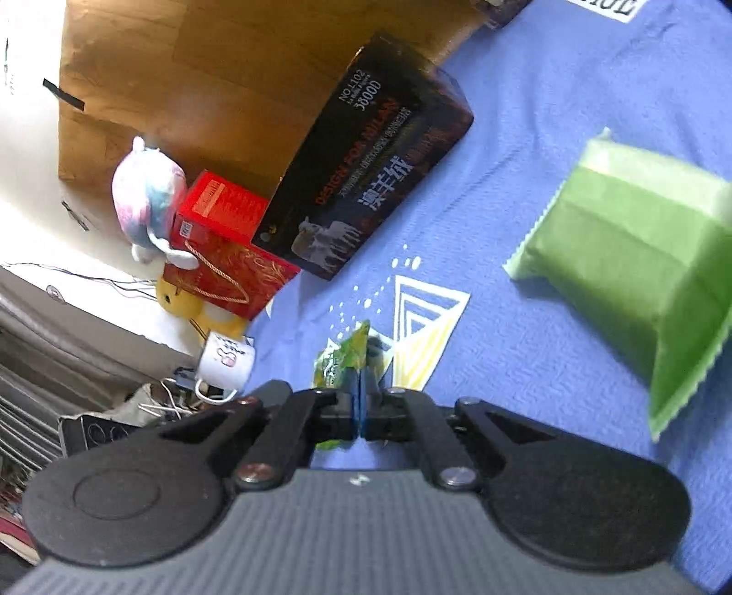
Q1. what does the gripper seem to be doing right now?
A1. picking up a small packet

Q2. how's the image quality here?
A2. a bit soft and grainy, bright at left

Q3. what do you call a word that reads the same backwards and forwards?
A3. it's called a palindrome.

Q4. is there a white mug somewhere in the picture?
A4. yes, there's a white mug over on the left side.

Q5. How far off is the spot @ (x=640, y=270) from whoever took this picture? Tell me briefly.
A5. The camera is 0.054m from the spot @ (x=640, y=270).

